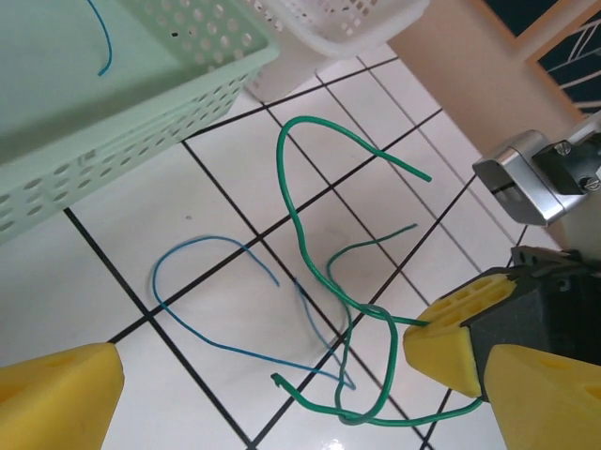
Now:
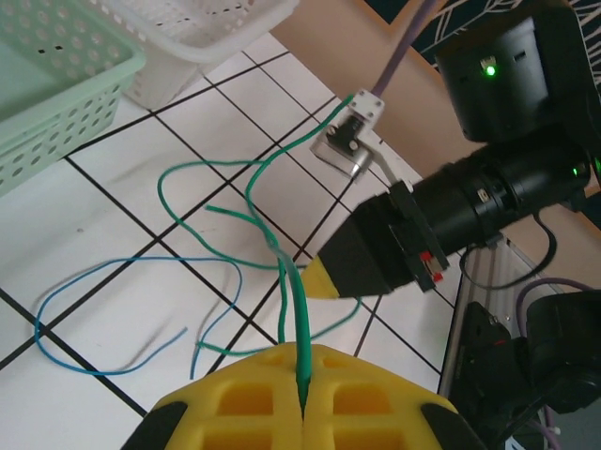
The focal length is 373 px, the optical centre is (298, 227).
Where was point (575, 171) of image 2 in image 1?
moved
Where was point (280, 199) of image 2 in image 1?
[380, 211]
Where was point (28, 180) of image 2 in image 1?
[147, 160]
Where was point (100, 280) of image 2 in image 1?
[202, 272]
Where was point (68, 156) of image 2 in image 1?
[185, 140]
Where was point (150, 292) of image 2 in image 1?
[248, 293]
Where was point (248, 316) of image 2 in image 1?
[340, 334]
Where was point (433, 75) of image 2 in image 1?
[558, 97]
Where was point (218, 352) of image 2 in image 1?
[308, 368]
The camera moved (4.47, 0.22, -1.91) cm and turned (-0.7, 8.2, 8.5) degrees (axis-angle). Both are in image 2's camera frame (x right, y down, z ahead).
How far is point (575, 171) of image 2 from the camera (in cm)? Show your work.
In image 1: it moved, so can't triangulate
Depth by eye ≈ 21.8 cm
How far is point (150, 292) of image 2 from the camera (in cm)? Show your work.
In image 1: (248, 293)
Lens distortion: small
Corrected for the turn = (248, 293) rotated by (0.7, -8.2, -8.5) degrees = (203, 301)
Disparity in x = 203 - 150 = 53 px
Pixels from centre = 203 - 298 = -95 px
Depth = (focal length × move right - pixels from centre × move ahead) / disparity = (373 × 4.47 - (-95) × (-1.91)) / 53 = (1667.31 - 181.45) / 53 = 1485.86 / 53 = 28.0 cm
